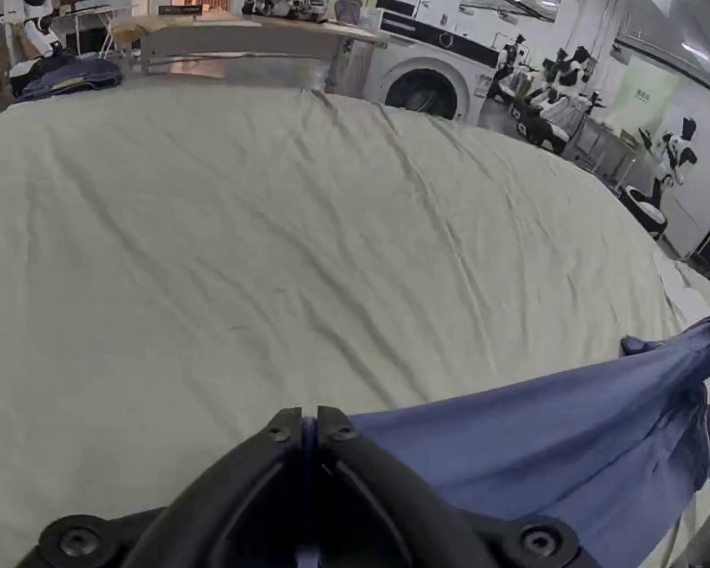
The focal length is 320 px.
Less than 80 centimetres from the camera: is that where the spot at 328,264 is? Yes
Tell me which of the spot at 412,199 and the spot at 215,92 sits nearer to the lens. The spot at 412,199
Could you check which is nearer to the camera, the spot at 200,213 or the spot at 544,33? The spot at 200,213
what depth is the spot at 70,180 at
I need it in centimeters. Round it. About 28 centimetres
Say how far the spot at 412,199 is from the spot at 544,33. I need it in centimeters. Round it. About 737 centimetres
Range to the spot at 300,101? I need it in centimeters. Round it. About 67 centimetres
